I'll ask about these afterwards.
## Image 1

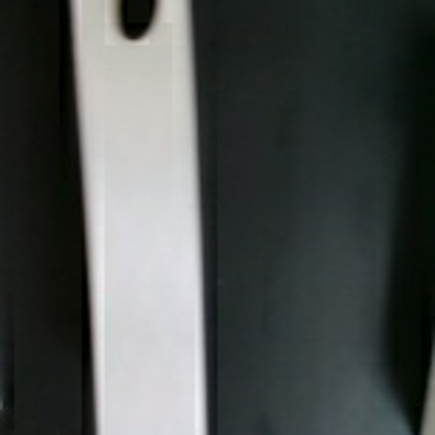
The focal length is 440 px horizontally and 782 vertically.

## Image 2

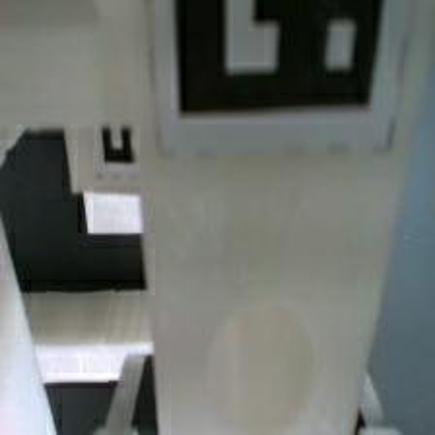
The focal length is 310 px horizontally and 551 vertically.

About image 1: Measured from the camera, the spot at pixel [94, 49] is 0.123 metres away.
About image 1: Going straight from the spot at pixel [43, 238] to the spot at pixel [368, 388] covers 0.120 metres.
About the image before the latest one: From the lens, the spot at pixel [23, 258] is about 0.154 metres away.
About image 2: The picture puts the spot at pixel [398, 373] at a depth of 0.269 metres.
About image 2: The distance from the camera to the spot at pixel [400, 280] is 0.234 metres.
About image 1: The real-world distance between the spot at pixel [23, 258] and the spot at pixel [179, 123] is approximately 0.067 metres.
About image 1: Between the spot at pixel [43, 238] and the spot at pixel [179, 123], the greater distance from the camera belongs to the spot at pixel [43, 238].
